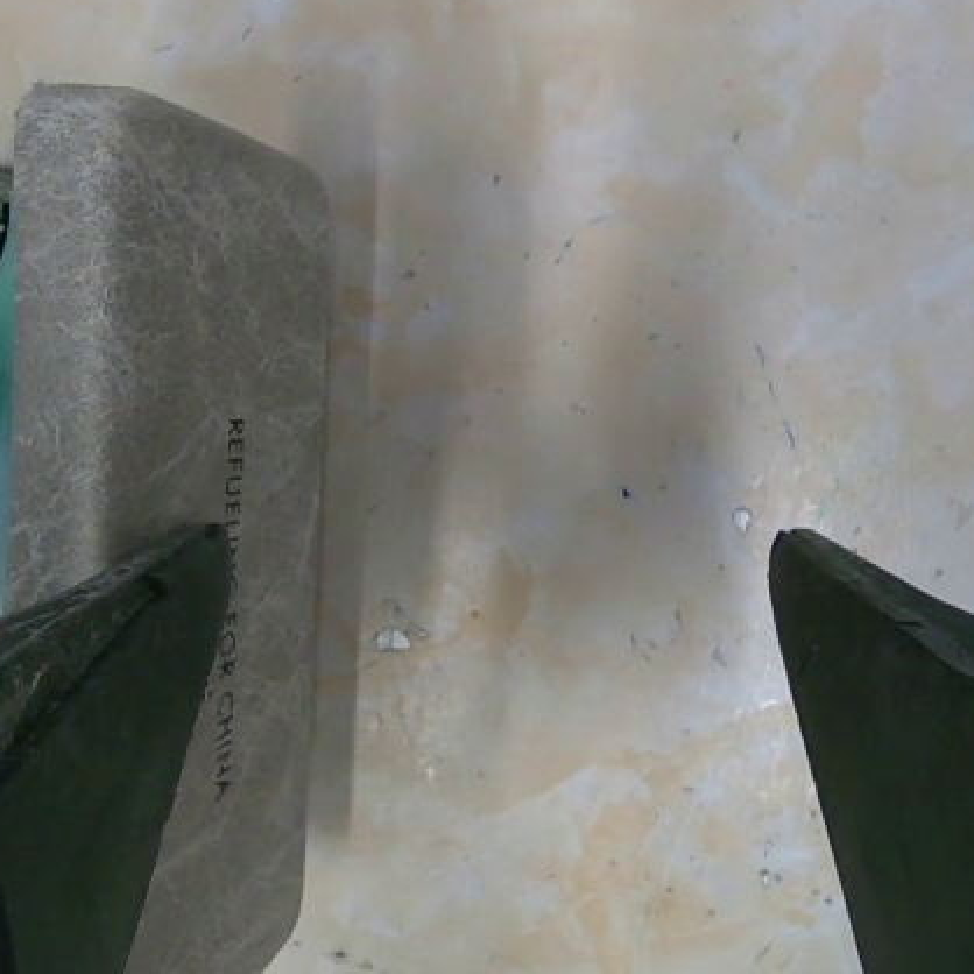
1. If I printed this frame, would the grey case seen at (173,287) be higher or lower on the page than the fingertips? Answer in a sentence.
The grey case seen at (173,287) is higher in the frame.
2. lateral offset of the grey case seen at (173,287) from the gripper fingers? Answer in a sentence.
The lateral shift required before the jaws line up with the grey case is 0.050 meters to the left.
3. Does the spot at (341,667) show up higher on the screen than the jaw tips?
No.
